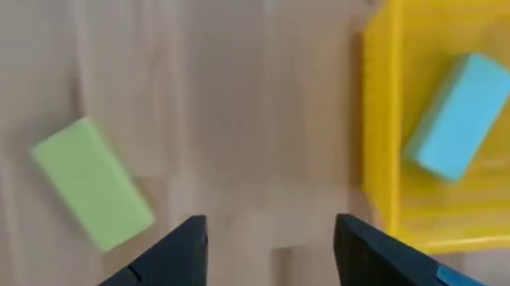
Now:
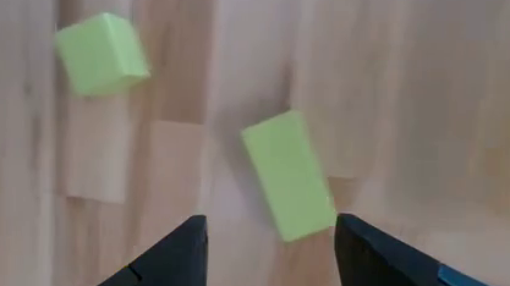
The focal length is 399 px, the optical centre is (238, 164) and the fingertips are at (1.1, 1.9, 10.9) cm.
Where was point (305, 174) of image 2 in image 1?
[110, 179]
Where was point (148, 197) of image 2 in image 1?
out of view
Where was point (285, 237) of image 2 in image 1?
[102, 247]
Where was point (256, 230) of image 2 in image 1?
[72, 244]
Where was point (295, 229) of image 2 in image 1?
[111, 236]
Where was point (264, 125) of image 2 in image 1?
[55, 138]
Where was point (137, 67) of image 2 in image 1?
out of view
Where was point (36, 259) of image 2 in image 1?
out of view
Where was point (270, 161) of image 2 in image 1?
[69, 174]
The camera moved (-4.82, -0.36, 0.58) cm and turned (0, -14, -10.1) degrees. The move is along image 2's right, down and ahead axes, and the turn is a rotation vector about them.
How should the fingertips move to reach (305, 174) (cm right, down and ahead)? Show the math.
In image 1: (110, 179)
Lens distortion: small
Corrected for the turn = (110, 179) rotated by (0, 14, 10.1) degrees = (211, 165)
Disparity in x = 211 - 305 = -94 px
Pixels from centre = 211 - 238 = -27 px
Depth = (focal length * move right - pixels from centre * move ahead) / disparity = (399 * (-4.82) - (-27) * 0.58) / (-94) = (-1923.18 - (-15.66)) / (-94) = -1907.52 / (-94) = 20.3 cm
Right of the camera = (x - centre x) * depth / focal length = (305 - 238) * 20.3 / 399 = 3.4 cm
Down from the camera = (y - centre y) * depth / focal length = (174 - 164) * 20.3 / 399 = 0.5 cm
Offset = (right, down, depth) - fingertips = (3.4, 0.5, 20.3) - (1.1, 1.9, 10.9) = (2.3, -1.4, 9.4) cm
Between the fingers? no
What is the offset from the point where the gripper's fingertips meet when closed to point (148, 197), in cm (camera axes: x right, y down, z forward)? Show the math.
In image 1: out of view, so can't triangulate
Depth ~ 22.2 cm
Right of the camera = (x - centre x) * depth / focal length = (148 - 238) * 22.2 / 399 = -5.0 cm
Down from the camera = (y - centre y) * depth / focal length = (197 - 164) * 22.2 / 399 = 1.8 cm
Offset = (right, down, depth) - fingertips = (-5.0, 1.8, 22.2) - (1.1, 1.9, 10.9) = (-6.1, -0.1, 11.3) cm
Between the fingers? no
